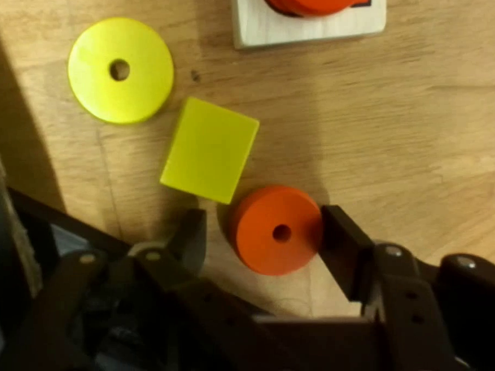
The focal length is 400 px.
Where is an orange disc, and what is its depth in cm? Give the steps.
Pixel: (263, 232)
Edge pixels: (275, 275), (280, 185)
Size in pixels = √((280 - 275)² + (275 - 185)²) = 90 px
True size ≈ 3.6 cm
Depth = focal length · true size / size in pixels = 400 · 3.6 / 90 = 16.0 cm
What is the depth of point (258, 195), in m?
0.154
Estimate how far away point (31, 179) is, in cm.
15.2
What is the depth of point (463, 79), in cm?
16.3
